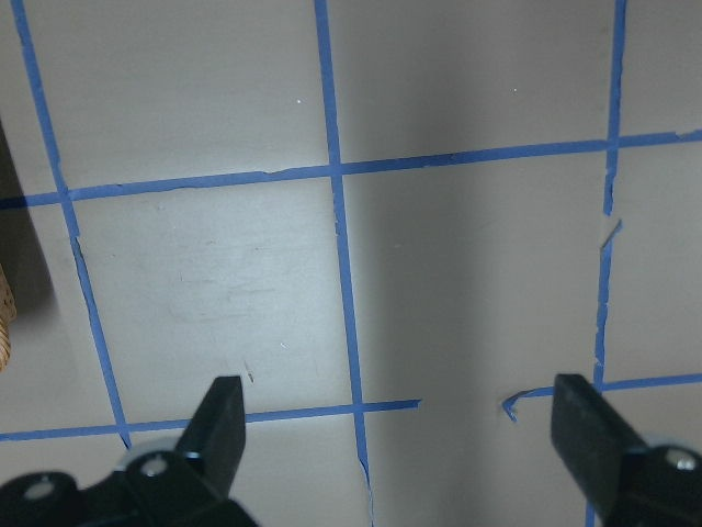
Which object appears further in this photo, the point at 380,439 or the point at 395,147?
the point at 380,439

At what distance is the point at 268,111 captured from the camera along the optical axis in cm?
42.3

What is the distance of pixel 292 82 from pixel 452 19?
0.139 metres

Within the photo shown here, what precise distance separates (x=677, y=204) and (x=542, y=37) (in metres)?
0.189

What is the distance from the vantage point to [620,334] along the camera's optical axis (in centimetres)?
47.4

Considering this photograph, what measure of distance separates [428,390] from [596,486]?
37.6 centimetres

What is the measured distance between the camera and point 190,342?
0.471 metres

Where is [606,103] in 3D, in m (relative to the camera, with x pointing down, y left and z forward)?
(-0.136, -0.212, 0.427)

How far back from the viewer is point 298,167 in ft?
1.425

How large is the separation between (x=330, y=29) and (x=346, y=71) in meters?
0.035

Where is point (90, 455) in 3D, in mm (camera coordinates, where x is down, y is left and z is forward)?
(185, 258, 497)

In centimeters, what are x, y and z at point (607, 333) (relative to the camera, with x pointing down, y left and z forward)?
(6.3, -23.6, 47.3)

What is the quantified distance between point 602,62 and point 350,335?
317mm

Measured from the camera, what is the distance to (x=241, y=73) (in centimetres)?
41.5

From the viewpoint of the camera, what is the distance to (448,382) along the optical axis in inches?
19.01

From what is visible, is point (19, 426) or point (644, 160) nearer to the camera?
point (644, 160)

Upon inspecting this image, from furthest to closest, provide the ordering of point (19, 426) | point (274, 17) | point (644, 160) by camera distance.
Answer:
point (19, 426)
point (644, 160)
point (274, 17)

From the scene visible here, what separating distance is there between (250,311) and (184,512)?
0.384m

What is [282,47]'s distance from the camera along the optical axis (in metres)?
0.411

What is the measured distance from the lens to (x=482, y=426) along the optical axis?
494 mm

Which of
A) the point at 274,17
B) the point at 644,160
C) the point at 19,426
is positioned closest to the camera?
the point at 274,17

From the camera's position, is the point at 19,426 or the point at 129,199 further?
the point at 19,426

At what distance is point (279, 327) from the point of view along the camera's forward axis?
46.9 centimetres
